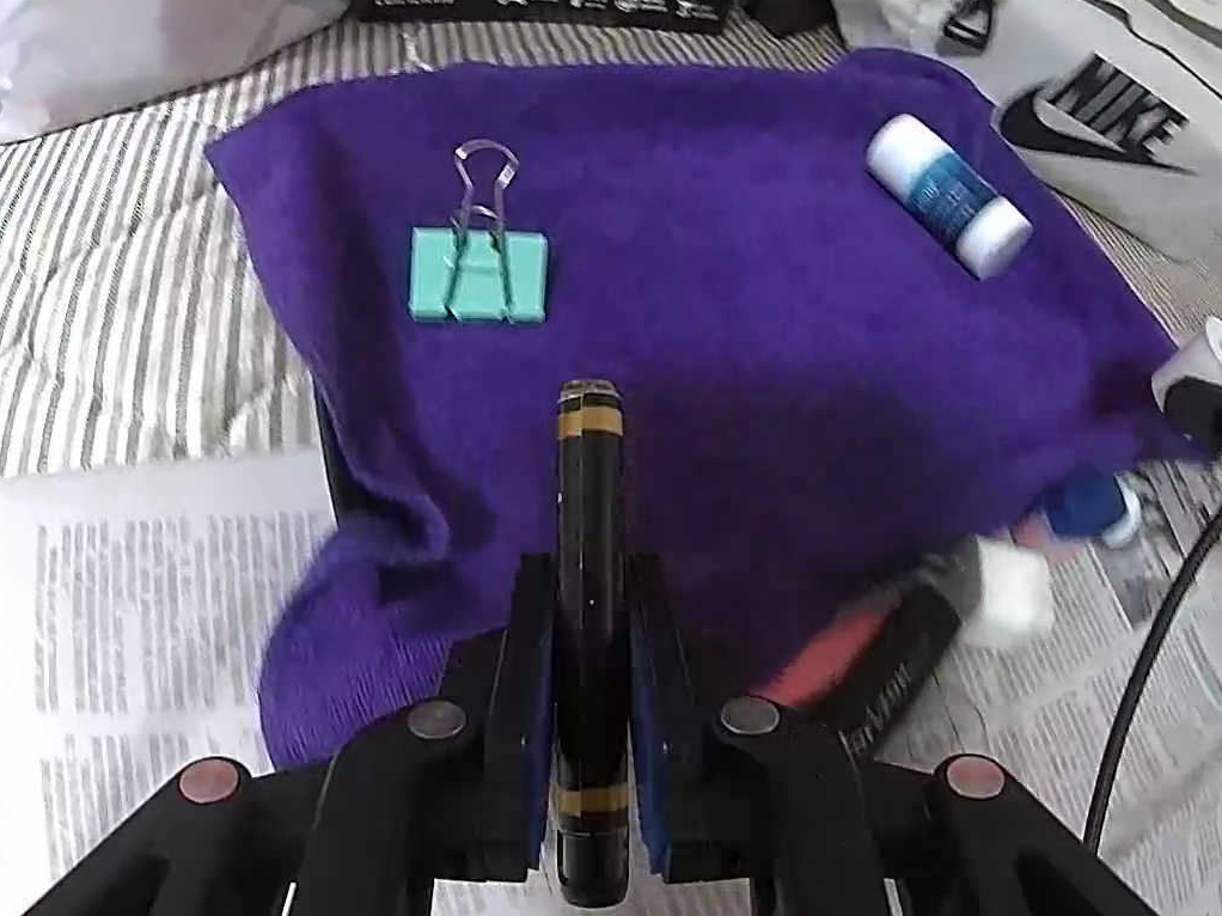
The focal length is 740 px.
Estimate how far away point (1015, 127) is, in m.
0.34
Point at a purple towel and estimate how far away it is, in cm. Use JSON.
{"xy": [838, 402], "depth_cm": 23.6}
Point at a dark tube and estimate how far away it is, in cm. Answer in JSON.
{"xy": [593, 629], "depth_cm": 10.1}
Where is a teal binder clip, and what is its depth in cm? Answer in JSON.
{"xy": [466, 273], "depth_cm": 22.3}
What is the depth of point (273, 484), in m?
0.19
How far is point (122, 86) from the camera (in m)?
0.26
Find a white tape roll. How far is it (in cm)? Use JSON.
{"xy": [1210, 359], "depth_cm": 16.9}
